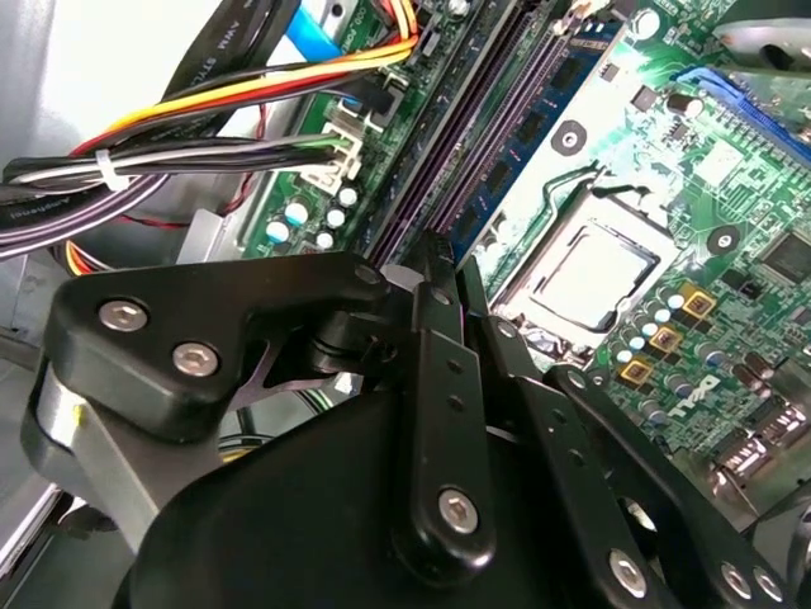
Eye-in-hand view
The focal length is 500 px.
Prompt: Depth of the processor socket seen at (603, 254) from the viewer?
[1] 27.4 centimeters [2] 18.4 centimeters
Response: 2

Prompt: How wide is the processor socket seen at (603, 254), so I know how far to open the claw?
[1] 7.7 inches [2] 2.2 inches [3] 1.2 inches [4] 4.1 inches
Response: 2

